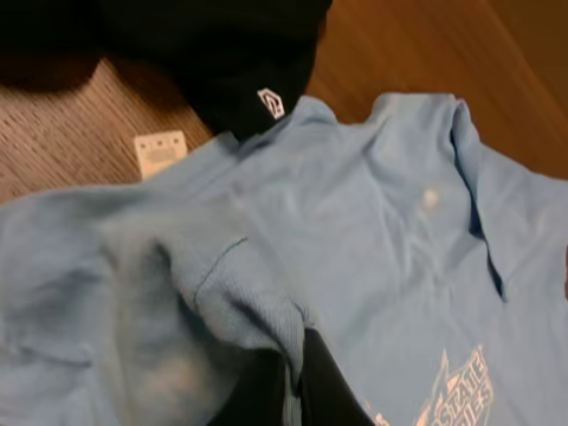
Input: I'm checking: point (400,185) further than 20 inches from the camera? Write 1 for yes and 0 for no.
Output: 0
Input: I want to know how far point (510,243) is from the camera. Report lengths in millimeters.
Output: It's 297 millimeters away.
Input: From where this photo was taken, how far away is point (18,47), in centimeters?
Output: Its depth is about 16.8 centimeters.
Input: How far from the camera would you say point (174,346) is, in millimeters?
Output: Looks like 161 millimeters.
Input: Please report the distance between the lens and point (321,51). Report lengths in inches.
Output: About 10.7 inches.
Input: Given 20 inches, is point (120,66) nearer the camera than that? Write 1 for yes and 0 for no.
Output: 1
